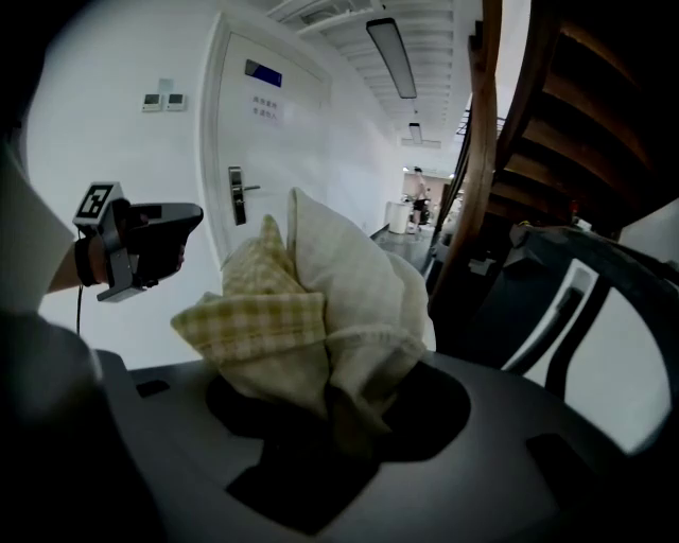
Quick one: depth of the white door located at <255, 190>? Use centimeters. Round it. If something is missing from the image, reply "unknown".

In camera coordinates, the white door located at <255, 190> has a depth of 90 cm.

